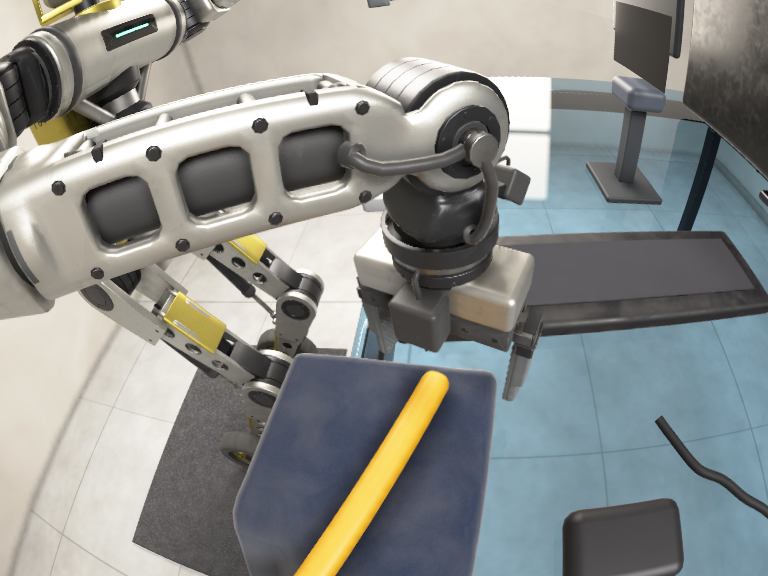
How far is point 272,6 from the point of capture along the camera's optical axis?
5.749 ft

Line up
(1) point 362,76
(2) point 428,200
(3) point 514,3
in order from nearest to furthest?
(2) point 428,200
(3) point 514,3
(1) point 362,76

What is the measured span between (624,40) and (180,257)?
2156 mm

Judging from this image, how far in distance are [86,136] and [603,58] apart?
8.109 ft

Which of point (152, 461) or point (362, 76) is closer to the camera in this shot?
point (152, 461)

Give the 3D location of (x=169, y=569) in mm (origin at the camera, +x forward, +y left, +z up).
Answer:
(812, 652, -855)

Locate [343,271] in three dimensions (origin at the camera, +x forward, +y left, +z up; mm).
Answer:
(1626, 173, 70)

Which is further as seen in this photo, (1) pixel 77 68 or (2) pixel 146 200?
(1) pixel 77 68

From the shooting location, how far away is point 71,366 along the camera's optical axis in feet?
4.286

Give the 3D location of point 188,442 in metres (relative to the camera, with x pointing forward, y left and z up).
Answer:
(1.129, 0.674, -0.533)

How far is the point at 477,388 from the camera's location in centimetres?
33.9

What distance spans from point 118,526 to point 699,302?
63.58 inches

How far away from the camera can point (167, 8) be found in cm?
42.6

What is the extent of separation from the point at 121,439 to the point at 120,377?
328mm

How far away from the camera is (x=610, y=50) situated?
65.09 inches

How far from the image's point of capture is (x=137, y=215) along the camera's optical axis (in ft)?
0.408

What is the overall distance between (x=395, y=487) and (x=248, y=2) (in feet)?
8.167

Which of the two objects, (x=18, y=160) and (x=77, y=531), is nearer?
(x=18, y=160)

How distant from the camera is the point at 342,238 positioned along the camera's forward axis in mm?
1794

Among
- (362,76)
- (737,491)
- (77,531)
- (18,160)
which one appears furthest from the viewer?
(362,76)

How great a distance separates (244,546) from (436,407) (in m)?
0.227

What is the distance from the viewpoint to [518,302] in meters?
0.208

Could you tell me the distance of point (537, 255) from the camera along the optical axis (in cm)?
44.7
